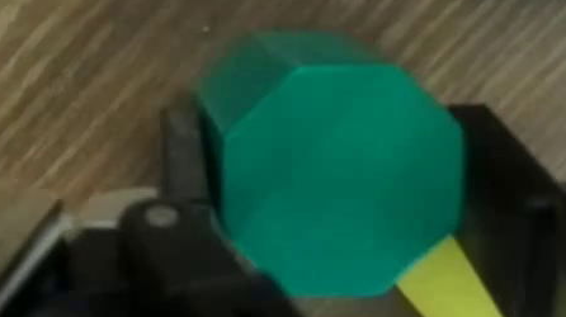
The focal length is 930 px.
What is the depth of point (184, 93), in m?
0.190
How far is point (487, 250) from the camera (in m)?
0.149
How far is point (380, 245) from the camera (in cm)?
15.2
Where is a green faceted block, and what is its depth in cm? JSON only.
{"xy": [336, 145], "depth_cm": 14.8}
